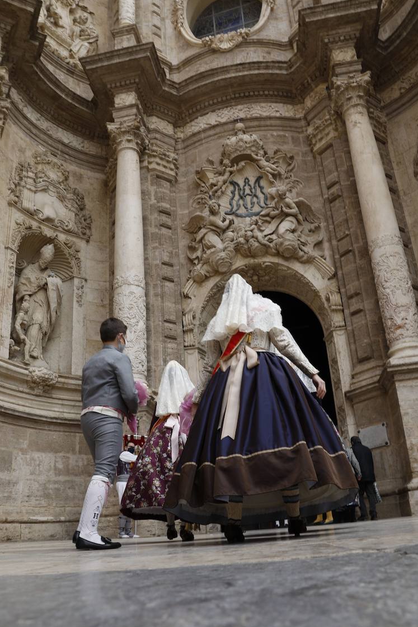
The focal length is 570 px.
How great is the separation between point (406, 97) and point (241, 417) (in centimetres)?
951

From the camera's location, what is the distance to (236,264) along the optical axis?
10.4 meters

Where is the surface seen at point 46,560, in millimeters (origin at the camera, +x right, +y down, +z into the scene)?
(-659, 1002, 2283)

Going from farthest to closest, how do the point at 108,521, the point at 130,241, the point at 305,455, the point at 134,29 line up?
the point at 134,29 > the point at 130,241 > the point at 108,521 > the point at 305,455

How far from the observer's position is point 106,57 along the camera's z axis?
1066 cm

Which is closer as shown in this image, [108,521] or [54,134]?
[108,521]

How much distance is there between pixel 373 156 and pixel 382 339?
10.2 feet

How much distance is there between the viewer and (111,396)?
371 cm

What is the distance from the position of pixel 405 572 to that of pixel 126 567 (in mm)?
918

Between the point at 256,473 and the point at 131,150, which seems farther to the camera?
the point at 131,150

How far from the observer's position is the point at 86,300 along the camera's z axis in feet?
34.3

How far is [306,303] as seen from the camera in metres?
10.5

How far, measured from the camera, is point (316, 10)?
33.9ft

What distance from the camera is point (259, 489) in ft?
9.37

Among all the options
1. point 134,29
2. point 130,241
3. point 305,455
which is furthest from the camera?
point 134,29

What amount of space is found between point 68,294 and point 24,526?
423 centimetres

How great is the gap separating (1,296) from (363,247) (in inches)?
232

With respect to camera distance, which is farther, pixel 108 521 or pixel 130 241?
pixel 130 241

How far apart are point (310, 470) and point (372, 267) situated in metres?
6.59

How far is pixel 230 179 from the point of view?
36.1 feet

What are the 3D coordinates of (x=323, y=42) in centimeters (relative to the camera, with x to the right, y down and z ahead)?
(207, -489, 1044)

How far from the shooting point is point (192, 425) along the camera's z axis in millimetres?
3297

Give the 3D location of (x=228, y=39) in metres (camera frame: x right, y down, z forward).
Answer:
(0.39, -5.69, 12.04)
